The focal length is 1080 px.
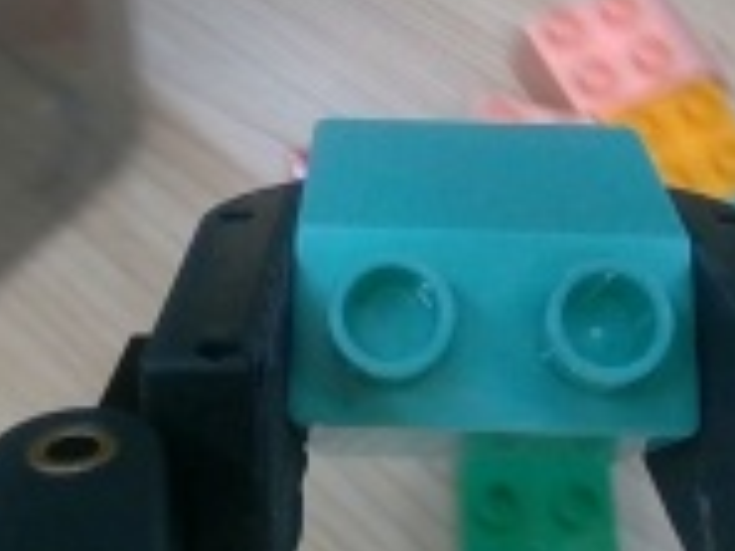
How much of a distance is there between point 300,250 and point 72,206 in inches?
7.36

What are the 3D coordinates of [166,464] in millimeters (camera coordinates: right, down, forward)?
(-14, 13, 77)

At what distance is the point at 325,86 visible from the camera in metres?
0.283

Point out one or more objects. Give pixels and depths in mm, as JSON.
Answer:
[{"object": "orange brick", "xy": [697, 136], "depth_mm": 258}, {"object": "green brick", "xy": [538, 533], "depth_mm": 219}, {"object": "teal brick", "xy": [489, 290], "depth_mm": 93}]

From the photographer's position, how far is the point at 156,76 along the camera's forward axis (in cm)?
28.4

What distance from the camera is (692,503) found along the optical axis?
0.306ft

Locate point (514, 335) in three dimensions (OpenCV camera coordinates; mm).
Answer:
(13, 5, 93)

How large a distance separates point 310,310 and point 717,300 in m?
0.034

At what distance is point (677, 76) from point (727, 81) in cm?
3.0

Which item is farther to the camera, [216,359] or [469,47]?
[469,47]

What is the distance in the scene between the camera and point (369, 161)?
114mm

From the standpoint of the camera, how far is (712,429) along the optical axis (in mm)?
89

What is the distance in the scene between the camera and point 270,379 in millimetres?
80

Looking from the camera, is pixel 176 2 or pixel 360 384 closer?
pixel 360 384

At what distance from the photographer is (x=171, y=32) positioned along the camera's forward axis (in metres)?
0.289

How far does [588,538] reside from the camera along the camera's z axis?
0.720ft

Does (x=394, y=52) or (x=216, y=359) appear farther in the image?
(x=394, y=52)

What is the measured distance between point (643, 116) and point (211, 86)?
11.1cm
